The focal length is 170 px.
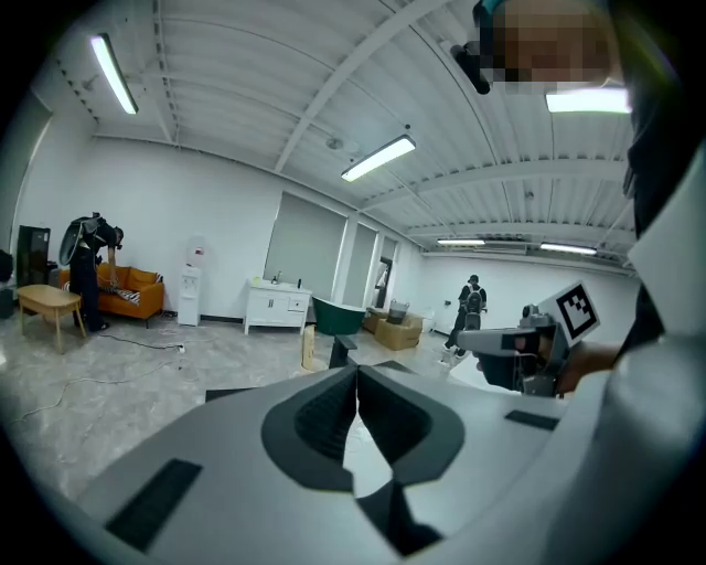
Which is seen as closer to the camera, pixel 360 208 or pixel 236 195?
pixel 236 195

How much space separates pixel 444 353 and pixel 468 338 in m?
3.64

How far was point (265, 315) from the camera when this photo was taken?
2.36 metres

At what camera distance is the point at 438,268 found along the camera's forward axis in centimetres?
497.7

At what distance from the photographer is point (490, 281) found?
12.335ft

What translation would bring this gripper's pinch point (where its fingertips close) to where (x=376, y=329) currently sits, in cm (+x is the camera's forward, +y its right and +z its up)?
(320.7, 47.5, -87.7)

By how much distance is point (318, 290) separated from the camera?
3.50m

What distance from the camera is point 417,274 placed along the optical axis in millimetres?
5317

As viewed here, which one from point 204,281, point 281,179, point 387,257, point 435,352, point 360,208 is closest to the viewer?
point 204,281

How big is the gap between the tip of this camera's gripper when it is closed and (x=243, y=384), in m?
1.74

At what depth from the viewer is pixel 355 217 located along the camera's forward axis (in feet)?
12.30

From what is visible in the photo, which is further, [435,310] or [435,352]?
[435,310]

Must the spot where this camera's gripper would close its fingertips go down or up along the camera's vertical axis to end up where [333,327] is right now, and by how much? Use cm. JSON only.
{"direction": "down", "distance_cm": 75.3}

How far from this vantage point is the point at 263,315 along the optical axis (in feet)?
7.68

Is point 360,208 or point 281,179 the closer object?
point 281,179

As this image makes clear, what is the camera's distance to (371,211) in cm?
364.0

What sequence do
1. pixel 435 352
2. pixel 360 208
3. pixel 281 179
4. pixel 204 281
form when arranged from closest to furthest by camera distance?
pixel 204 281
pixel 281 179
pixel 435 352
pixel 360 208

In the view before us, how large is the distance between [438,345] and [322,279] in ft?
10.11

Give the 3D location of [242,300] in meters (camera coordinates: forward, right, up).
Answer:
(2.526, -1.895, -0.284)

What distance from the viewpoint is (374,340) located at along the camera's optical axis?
3.27 metres

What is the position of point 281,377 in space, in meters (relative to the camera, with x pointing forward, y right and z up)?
(1.500, -0.733, -0.967)

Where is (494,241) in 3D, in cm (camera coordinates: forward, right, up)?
(307.2, 324.6, 98.9)

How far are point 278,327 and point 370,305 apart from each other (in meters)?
2.43

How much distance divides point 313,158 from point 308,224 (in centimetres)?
127.6

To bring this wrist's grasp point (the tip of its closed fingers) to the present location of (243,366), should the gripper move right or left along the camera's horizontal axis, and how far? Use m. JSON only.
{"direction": "left", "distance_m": 1.173}

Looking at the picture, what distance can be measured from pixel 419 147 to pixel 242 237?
293.0 centimetres

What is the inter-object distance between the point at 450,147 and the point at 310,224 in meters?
2.70
